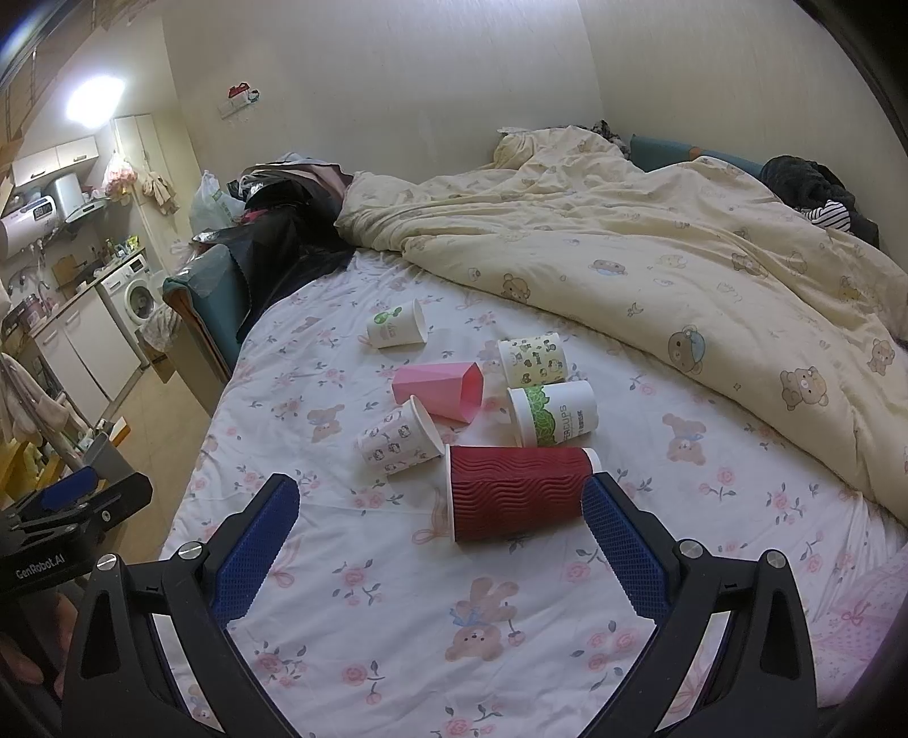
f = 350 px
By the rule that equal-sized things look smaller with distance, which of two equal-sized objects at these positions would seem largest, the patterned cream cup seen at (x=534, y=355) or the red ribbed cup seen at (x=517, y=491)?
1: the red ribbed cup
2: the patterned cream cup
1: the red ribbed cup
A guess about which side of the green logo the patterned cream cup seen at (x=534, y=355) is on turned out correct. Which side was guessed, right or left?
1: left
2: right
2: right
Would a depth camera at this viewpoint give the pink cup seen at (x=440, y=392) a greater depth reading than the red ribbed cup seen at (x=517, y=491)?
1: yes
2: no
1: yes
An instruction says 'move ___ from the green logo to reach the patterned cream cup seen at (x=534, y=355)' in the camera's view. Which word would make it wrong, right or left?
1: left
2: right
1: left
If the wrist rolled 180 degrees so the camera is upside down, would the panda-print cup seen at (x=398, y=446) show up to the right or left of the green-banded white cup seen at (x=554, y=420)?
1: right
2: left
1: right
